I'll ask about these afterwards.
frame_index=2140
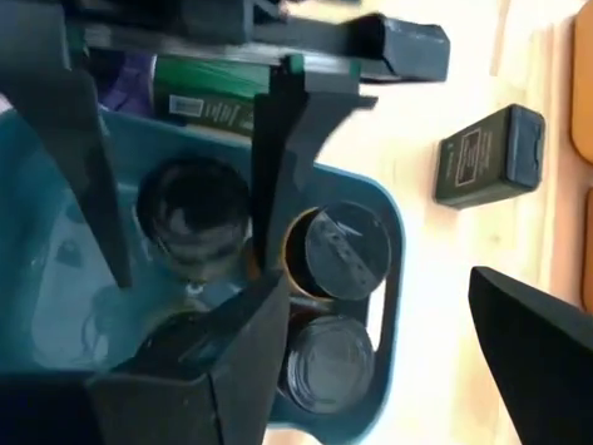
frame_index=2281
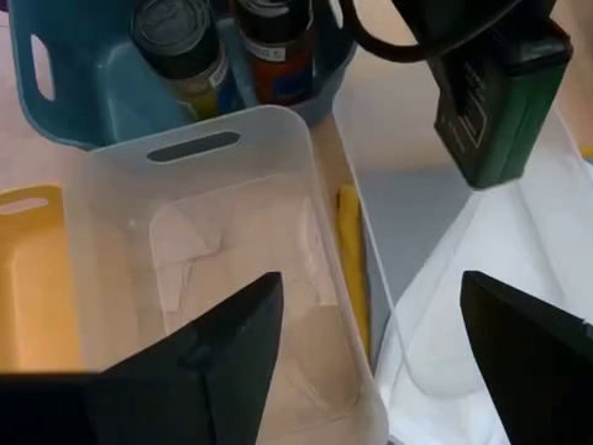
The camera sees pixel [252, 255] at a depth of 296 millimetres.
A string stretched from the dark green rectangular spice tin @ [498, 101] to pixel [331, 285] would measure 161 millimetres.
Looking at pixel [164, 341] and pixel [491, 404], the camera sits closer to pixel [164, 341].
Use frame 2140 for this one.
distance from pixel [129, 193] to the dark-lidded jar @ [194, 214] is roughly 106 millimetres
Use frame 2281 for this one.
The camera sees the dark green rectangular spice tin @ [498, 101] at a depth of 176 millimetres.
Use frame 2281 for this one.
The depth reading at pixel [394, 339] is 258 millimetres.
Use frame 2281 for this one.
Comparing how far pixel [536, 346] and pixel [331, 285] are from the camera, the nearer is pixel [536, 346].
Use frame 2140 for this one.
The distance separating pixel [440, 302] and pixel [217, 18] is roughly 272 millimetres.
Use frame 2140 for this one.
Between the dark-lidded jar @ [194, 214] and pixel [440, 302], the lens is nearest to the dark-lidded jar @ [194, 214].
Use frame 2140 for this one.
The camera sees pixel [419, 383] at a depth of 301 millimetres.
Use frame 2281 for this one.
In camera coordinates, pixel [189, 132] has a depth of 236 millimetres.
